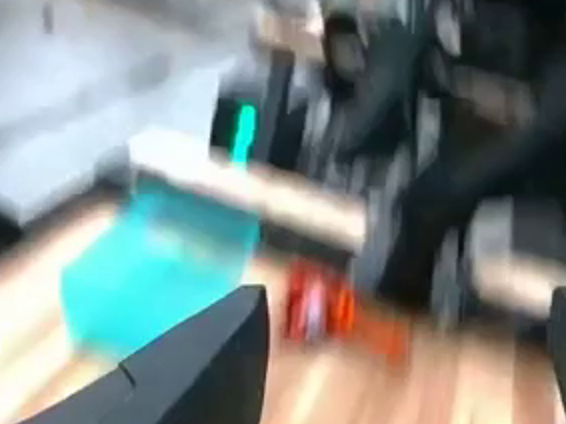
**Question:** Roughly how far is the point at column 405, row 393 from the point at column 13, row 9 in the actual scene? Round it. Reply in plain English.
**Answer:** The point at column 405, row 393 and the point at column 13, row 9 are 454 centimeters apart.

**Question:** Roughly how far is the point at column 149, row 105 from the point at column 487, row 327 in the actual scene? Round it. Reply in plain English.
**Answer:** The point at column 149, row 105 and the point at column 487, row 327 are 306 centimeters apart.

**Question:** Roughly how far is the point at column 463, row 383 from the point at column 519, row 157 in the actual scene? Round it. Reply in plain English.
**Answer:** The point at column 463, row 383 and the point at column 519, row 157 are 44 centimeters apart.

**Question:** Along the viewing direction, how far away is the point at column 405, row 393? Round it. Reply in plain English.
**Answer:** Relative to the camera, the point at column 405, row 393 sits at a depth of 59 centimeters.

